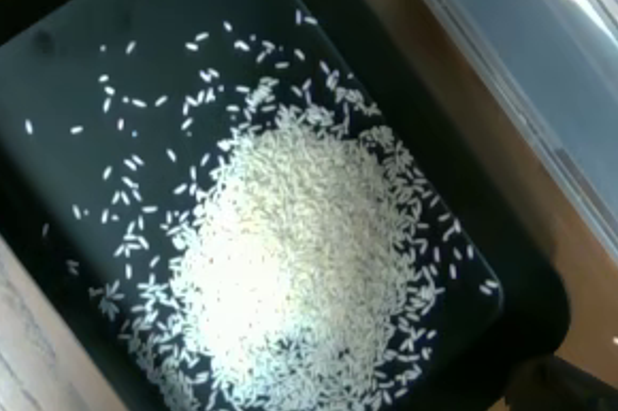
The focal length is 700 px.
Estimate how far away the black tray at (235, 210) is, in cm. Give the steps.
Actual size ≈ 19.5 cm
Endpoints: (71, 326), (418, 82)
Size in the image = √((418 - 71)² + (326 - 82)²) = 424 px
Depth = focal length · actual size / size in the image = 700 · 19.5 / 424 = 32.2 cm
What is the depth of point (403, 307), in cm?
33.9
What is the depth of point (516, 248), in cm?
32.7
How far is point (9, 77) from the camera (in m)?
0.322
